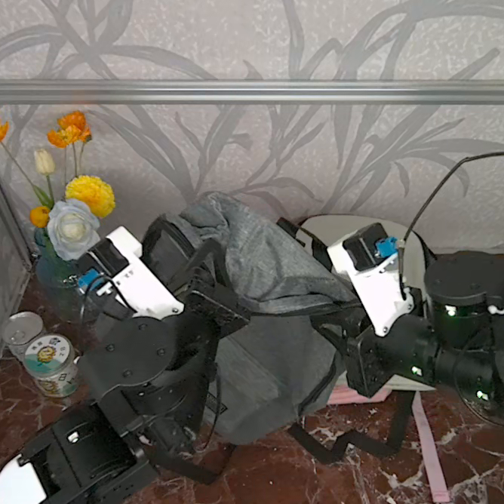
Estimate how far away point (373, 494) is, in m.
0.891
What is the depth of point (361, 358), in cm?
48.3
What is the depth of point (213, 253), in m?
0.561
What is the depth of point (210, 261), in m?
0.559
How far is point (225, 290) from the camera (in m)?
0.533
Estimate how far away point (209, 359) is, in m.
0.489
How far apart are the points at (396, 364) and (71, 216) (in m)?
0.558
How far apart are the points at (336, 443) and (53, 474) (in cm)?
60.9
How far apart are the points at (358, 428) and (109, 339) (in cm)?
66.1
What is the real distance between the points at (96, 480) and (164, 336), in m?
0.124
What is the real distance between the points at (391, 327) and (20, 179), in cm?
92.4
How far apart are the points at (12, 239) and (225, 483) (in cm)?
70.4
